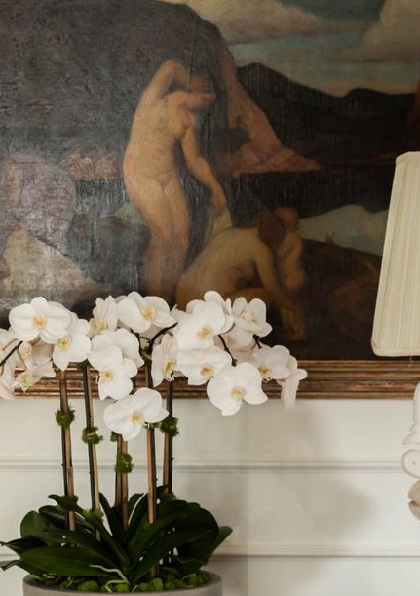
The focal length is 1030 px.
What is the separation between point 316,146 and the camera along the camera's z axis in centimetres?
231

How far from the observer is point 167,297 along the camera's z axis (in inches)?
89.4

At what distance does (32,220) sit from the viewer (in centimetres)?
227

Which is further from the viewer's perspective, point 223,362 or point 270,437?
point 270,437

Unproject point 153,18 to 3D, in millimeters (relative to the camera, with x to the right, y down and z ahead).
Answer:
(-126, -614, 2311)

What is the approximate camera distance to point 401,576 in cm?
228

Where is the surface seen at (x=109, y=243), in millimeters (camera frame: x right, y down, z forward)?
(-221, -120, 2272)

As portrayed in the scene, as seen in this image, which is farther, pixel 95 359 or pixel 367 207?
pixel 367 207

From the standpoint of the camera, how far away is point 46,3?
7.56ft

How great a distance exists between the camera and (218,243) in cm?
228

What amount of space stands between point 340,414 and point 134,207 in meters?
0.64

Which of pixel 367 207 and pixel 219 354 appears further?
pixel 367 207

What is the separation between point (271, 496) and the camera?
7.48 ft

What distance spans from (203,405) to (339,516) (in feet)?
1.28

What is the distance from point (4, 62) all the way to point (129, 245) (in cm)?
49

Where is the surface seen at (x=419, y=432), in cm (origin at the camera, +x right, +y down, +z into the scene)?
(39, 25, 193)

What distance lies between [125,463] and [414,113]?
40.4 inches

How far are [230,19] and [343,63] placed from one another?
0.88 feet

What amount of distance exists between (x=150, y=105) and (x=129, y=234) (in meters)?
0.29

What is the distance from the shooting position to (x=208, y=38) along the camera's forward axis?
2.32m

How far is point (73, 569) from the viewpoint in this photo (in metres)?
1.80
